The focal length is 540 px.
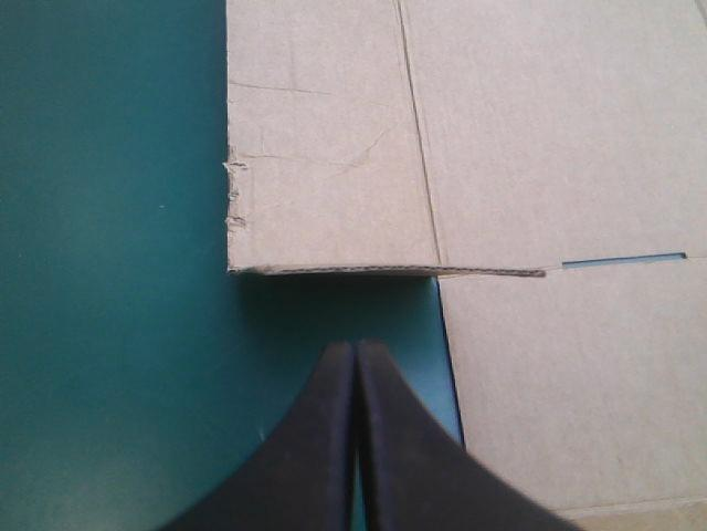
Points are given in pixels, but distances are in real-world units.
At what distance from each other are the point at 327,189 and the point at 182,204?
0.070 meters

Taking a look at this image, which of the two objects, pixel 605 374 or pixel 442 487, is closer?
pixel 442 487

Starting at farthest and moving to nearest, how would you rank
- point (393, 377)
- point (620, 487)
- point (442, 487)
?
point (620, 487) → point (393, 377) → point (442, 487)

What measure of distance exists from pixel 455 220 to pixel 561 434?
0.332 ft

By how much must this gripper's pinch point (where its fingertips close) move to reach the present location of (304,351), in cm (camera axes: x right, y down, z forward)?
(-2.1, 1.7, 11.5)

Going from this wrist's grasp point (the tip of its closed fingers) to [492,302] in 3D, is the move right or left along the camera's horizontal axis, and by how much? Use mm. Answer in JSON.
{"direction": "right", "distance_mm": 62}

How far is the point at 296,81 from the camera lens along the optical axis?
275 mm

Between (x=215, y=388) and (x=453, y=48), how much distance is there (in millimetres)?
214

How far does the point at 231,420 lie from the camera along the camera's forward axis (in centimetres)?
22.4

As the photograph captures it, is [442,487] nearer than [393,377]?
Yes

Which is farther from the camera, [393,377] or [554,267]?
[554,267]

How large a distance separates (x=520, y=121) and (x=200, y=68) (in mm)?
171

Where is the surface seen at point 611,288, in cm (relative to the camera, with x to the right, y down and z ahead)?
(11.8, 2.2, 24.7)

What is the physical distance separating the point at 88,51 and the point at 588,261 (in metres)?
0.276

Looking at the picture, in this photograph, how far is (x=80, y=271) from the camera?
247 millimetres

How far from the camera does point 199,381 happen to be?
0.230m

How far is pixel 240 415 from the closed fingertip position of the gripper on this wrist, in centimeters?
12.1

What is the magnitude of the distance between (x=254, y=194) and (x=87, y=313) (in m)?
0.089

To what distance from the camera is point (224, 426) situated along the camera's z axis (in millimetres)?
223

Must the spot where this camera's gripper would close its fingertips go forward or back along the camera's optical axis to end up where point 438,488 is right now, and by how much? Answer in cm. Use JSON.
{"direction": "back", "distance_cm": 5.4}

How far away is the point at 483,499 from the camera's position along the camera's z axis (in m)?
0.063

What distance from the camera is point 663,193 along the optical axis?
0.876 feet

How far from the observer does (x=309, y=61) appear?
0.281 metres

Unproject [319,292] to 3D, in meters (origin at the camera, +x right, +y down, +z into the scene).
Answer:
(-0.013, 0.024, 0.245)

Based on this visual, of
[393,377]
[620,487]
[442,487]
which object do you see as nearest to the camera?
[442,487]

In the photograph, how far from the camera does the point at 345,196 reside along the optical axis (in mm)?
250

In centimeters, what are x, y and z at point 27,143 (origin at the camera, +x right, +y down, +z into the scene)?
(-15.9, -4.7, 27.2)
